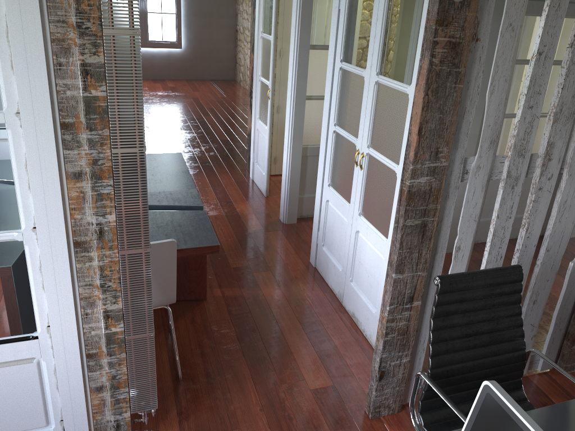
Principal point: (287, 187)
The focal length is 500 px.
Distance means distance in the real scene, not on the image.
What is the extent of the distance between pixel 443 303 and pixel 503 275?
29cm

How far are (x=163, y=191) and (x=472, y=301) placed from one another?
2252 millimetres

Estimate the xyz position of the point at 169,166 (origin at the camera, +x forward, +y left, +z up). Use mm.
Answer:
(3995, 945, 171)

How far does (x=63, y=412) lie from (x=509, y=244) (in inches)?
152

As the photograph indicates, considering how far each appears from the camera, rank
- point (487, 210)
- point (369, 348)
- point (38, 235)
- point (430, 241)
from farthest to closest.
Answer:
1. point (487, 210)
2. point (369, 348)
3. point (430, 241)
4. point (38, 235)

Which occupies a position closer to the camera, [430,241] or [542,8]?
[430,241]

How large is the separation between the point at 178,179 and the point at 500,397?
2.97 m

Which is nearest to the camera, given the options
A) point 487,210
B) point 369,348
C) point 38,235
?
point 38,235

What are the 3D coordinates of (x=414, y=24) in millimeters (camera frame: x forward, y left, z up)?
(2474, -633, 813)

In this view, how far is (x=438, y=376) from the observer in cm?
200

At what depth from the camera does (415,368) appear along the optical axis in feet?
8.51

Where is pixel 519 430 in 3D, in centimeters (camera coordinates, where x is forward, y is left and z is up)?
(107, -50, -52)

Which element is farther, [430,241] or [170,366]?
[170,366]

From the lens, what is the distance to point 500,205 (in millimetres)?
2354

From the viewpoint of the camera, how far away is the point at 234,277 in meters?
3.74

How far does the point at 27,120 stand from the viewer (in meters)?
1.62

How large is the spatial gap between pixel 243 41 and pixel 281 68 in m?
5.55

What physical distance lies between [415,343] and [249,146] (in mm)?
3653

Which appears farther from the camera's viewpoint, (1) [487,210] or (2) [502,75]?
(1) [487,210]

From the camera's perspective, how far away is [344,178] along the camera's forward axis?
3366 millimetres

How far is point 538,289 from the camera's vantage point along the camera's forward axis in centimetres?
268

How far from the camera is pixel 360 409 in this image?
263cm

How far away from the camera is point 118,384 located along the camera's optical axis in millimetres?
2105
